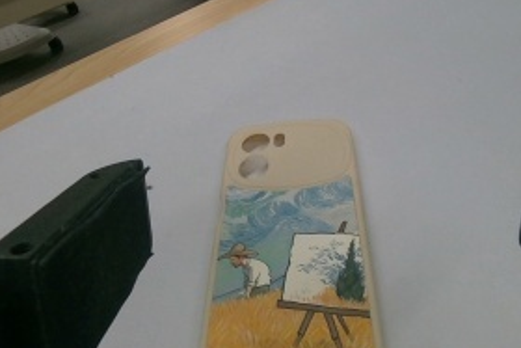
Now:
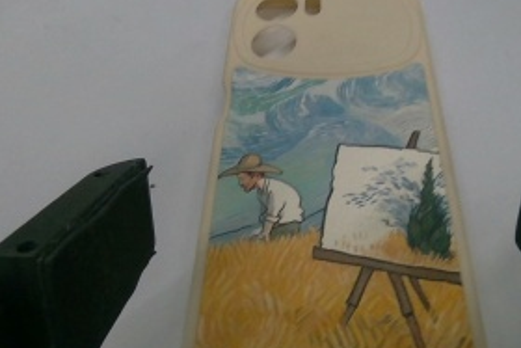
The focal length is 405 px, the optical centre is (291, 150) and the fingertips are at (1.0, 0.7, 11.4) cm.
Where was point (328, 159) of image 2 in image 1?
[287, 243]
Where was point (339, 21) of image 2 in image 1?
[296, 149]
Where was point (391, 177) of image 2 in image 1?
[327, 252]
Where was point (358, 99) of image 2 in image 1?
[307, 202]
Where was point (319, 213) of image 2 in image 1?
[281, 278]
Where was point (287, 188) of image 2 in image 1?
[261, 264]
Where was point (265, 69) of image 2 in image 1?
[247, 186]
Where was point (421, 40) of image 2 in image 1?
[351, 159]
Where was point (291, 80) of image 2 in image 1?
[264, 193]
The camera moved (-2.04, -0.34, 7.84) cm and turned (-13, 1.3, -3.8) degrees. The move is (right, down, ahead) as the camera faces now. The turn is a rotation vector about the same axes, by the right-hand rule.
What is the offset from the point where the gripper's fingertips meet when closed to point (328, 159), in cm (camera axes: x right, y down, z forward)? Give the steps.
Same point in image 1: (287, 243)
Lens distortion: small
Without the rotation = (287, 243) rotated by (13, -1.3, 3.8) degrees = (275, 149)
Parallax in x = 275 − 328 = -53 px
Pixels from centre = 275 − 291 = -16 px
Depth = (focal length × move right − pixels from centre × move ahead) ÷ parallax = (405 × (-2.04) − (-16) × 7.84) ÷ (-53) = (-826.2 − (-125.44)) ÷ (-53) = -700.76 ÷ (-53) = 13.2 cm
Right of the camera = (x − centre x) × depth ÷ focal length = (328 − 291) × 13.2 ÷ 405 = 1.2 cm
Down from the camera = (y − centre y) × depth ÷ focal length = (159 − 150) × 13.2 ÷ 405 = 0.3 cm
From the fingertips = (right, down, depth) − fingertips = (1.2, 0.3, 13.2) − (1.0, 0.7, 11.4) = (0.2, -0.4, 1.8) cm
If I closed now, would that point be between the fingertips? no
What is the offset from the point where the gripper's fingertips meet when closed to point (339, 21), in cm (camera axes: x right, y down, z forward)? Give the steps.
Same point in image 1: (296, 149)
Lens distortion: small
Without the rotation = (296, 149) rotated by (13, -1.3, 3.8) degrees = (290, 56)
Parallax in x = 290 − 339 = -49 px
Pixels from centre = 290 − 291 = -1 px
Depth = (focal length × move right − pixels from centre × move ahead) ÷ parallax = (405 × (-2.04) − (-1) × 7.84) ÷ (-49) = (-826.2 − (-7.84)) ÷ (-49) = -818.36 ÷ (-49) = 16.7 cm
Right of the camera = (x − centre x) × depth ÷ focal length = (339 − 291) × 16.7 ÷ 405 = 2.0 cm
Down from the camera = (y − centre y) × depth ÷ focal length = (21 − 150) × 16.7 ÷ 405 = -5.3 cm
From the fingertips = (right, down, depth) − fingertips = (2.0, -5.3, 16.7) − (1.0, 0.7, 11.4) = (1.0, -6.0, 5.3) cm
If I closed now, would that point be between the fingertips? no
